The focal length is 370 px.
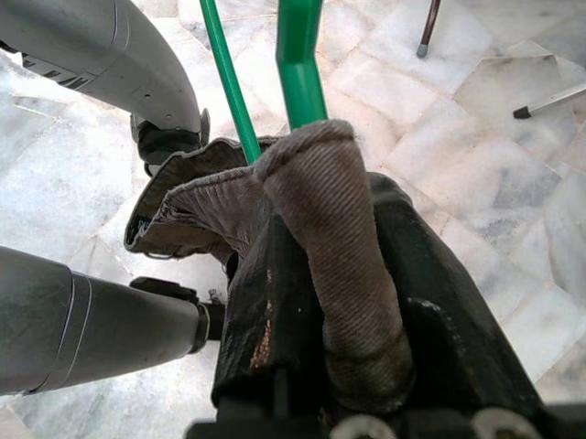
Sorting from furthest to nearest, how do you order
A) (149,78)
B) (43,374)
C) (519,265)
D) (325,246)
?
1. (519,265)
2. (149,78)
3. (43,374)
4. (325,246)

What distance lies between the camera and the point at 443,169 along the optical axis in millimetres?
883

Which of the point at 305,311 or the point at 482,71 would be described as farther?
the point at 482,71

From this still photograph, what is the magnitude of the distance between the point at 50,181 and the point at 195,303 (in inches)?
24.88

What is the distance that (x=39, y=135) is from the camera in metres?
0.889

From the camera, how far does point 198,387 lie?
707 millimetres

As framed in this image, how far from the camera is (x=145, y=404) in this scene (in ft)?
2.269

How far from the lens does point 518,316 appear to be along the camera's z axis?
788 mm

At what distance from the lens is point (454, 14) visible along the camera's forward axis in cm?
101.7

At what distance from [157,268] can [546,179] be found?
0.923 meters

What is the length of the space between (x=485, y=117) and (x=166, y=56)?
0.835 m

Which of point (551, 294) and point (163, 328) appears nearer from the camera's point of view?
point (163, 328)

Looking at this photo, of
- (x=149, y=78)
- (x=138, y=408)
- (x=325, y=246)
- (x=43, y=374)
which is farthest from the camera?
(x=138, y=408)

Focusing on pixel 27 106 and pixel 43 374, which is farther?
pixel 27 106

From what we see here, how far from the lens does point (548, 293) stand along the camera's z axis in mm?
803

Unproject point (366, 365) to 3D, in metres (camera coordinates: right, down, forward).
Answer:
(0.011, 0.023, 0.056)

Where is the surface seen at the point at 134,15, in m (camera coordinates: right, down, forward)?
(-0.136, -0.172, 0.315)

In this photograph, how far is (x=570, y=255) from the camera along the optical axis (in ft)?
2.714

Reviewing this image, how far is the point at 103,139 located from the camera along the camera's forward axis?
2.915ft

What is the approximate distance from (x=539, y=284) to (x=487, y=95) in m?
0.482

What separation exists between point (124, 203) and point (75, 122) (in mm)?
256

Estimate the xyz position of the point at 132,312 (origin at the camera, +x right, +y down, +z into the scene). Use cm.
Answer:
(-13.4, 8.1, 30.7)

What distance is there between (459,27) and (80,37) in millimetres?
1023
